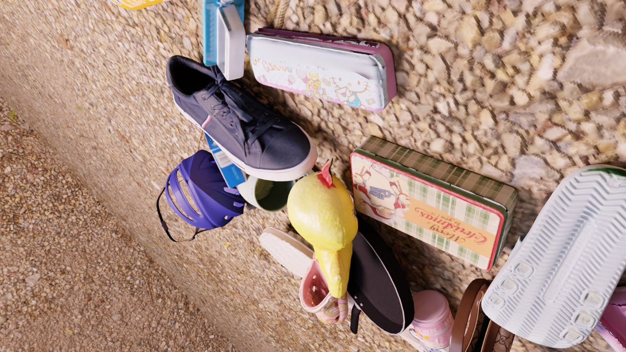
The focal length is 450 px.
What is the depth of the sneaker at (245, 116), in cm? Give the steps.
Edges: (166, 65), (313, 167)
True size across the line of sight ≈ 26.6 cm
Apparent size = √((313 - 166)² + (167 - 65)²) = 179 px
Depth = focal length · true size / apparent size = 450 · 26.6 / 179 = 66.9 cm
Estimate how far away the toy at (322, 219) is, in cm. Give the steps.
Edges: (292, 187), (346, 290)
True size across the line of sight ≈ 16.9 cm
Apparent size = √((346 - 292)² + (290 - 187)²) = 116 px
Depth = focal length · true size / apparent size = 450 · 16.9 / 116 = 65.6 cm
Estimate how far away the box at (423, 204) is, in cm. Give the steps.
Edges: (351, 172), (509, 230)
True size across the line of sight ≈ 21.3 cm
Apparent size = √((509 - 351)² + (230 - 172)²) = 168 px
Depth = focal length · true size / apparent size = 450 · 21.3 / 168 = 57.1 cm
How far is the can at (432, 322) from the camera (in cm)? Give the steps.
Edges: (433, 290), (433, 349)
True size across the line of sight ≈ 9.7 cm
Apparent size = 349 - 290 = 59 px
Depth = focal length · true size / apparent size = 450 · 9.7 / 59 = 74.0 cm
